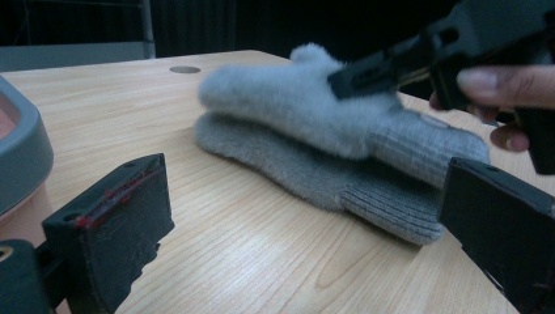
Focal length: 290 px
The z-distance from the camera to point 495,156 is 311 mm.
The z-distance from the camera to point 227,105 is 219 mm.
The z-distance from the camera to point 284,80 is 199 mm.
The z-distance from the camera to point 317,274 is 156 mm.
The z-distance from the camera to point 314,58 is 225 mm.
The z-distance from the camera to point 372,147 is 177 mm.
